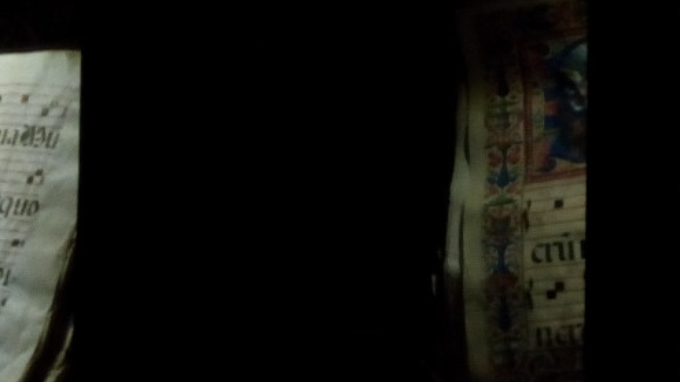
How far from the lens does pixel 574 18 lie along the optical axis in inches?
110

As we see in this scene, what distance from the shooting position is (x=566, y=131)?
278 centimetres

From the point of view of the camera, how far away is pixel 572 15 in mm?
2786

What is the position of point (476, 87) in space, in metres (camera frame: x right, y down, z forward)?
(0.33, -0.25, 2.88)

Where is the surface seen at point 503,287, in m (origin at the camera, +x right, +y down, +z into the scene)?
(0.39, 0.23, 2.85)

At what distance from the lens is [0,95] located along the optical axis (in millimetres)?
3462

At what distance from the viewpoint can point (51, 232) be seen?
10.9 ft

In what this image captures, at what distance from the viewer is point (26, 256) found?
3.35 meters

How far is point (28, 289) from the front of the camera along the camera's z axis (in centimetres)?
333

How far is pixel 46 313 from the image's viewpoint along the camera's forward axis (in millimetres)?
3297

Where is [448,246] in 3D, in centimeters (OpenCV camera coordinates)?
(26, 13, 288)

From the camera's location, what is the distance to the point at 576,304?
9.13 feet
